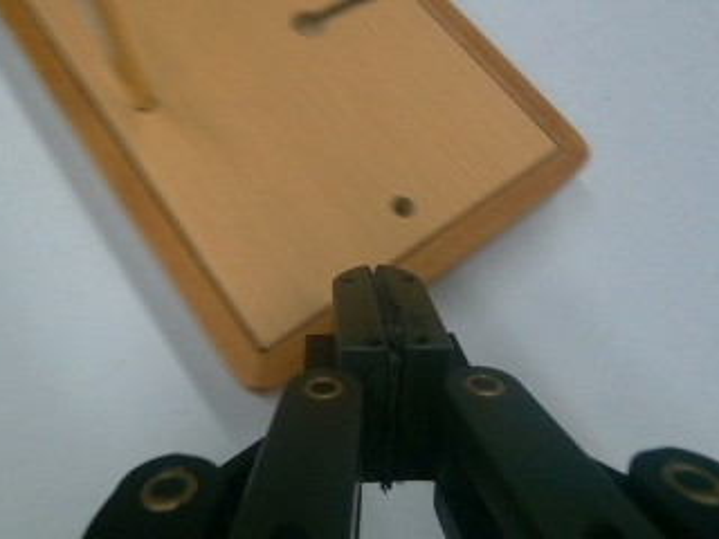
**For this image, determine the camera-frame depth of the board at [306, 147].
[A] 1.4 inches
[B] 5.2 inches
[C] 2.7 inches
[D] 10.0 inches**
B

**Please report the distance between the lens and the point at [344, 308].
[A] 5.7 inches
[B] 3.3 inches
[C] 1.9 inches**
B

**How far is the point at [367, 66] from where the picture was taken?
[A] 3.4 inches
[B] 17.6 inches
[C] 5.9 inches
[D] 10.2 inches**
C

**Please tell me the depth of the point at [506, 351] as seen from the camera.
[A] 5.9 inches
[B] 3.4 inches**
A

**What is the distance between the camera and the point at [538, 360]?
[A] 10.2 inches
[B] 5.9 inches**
B

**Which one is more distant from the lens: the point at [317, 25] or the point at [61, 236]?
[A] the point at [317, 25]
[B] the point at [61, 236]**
A

